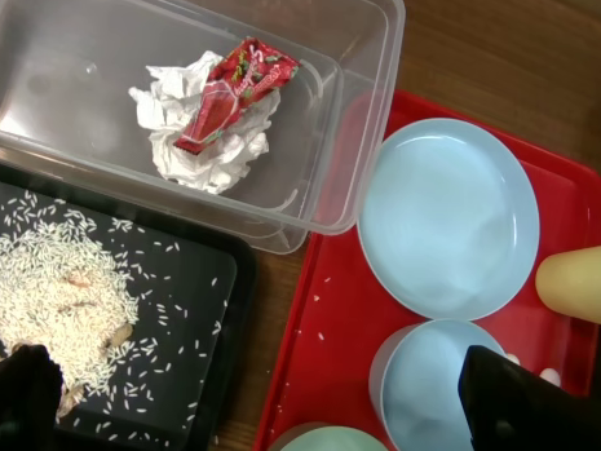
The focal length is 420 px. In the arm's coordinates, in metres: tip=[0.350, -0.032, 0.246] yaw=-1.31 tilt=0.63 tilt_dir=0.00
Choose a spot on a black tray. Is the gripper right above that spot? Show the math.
Black tray: at (221, 335)
Spot straight below the gripper: (200, 306)
Gap right in the picture ≈ 0.018 m
Gap up in the picture ≈ -0.022 m
Picture right, in the arm's axes = (cos(yaw), sin(yaw)) = (cos(-1.31), sin(-1.31)) = (0.258, -0.966)
Picture up, in the arm's axes = (-sin(yaw), cos(yaw)) = (0.966, 0.258)
Move = gap right · picture right + gap up · picture up = 0.018 · (0.258, -0.966) + (-0.022) · (0.966, 0.258) = (-0.017, -0.023) m
New position = tip + move = (0.350, -0.032) + (-0.017, -0.023) = (0.333, -0.055) m
Distance to move = √((-0.017)² + (-0.023)²) = 0.029 m
Lined up (within 0.02 m)? 0.029 ≥ 0.02, so no
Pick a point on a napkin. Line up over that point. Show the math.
Napkin: at (168, 109)
Spot straight below the gripper: (200, 306)
Gap right in the picture ≈ -0.030 m
Gap up in the picture ≈ 0.147 m
Picture right, in the arm's axes = (cos(yaw), sin(yaw)) = (cos(-1.31), sin(-1.31)) = (0.258, -0.966)
Picture up, in the arm's axes = (-sin(yaw), cos(yaw)) = (0.966, 0.258)
Move = gap right · picture right + gap up · picture up = -0.030 · (0.258, -0.966) + 0.147 · (0.966, 0.258) = (0.134, 0.067) m
New position = tip + move = (0.350, -0.032) + (0.134, 0.067) = (0.484, 0.035) m
Distance to move = √(0.134² + 0.067²) = 0.150 m
Lined up before the move (within 0.02 m)? 0.150 ≥ 0.02, so no
